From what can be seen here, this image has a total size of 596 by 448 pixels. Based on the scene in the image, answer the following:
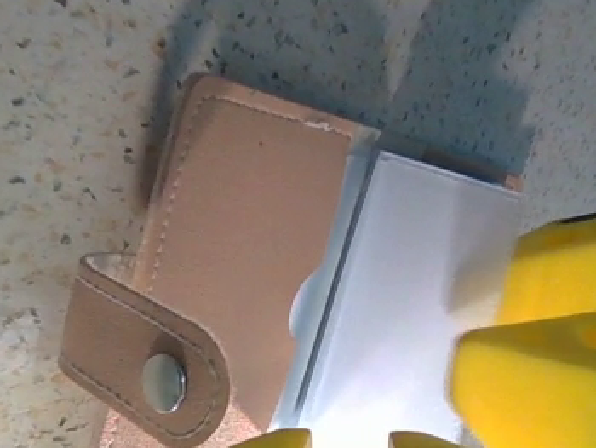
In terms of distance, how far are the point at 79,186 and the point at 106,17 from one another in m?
0.04

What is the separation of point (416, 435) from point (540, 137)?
0.668 feet

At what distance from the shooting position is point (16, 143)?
0.14 meters

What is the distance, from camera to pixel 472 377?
12.2cm

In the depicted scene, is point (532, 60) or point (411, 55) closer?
point (411, 55)

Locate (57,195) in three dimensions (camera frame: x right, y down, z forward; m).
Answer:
(-0.051, -0.006, 0.144)

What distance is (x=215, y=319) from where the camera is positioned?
0.570 ft

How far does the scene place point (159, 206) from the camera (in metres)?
0.16

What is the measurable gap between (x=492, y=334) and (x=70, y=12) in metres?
0.10

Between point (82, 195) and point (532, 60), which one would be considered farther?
point (532, 60)

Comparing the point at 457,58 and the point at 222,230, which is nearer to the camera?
the point at 222,230

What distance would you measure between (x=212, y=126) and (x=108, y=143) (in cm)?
2.4

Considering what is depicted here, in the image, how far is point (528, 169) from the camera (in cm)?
26.3

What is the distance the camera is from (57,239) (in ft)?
0.48

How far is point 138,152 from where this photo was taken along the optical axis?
0.15m

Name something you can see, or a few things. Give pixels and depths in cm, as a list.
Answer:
- snap strap (145, 377): 11.3 cm

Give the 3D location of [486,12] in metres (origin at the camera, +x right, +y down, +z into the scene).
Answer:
(0.063, -0.070, 0.216)

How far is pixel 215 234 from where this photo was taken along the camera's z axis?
6.62 inches
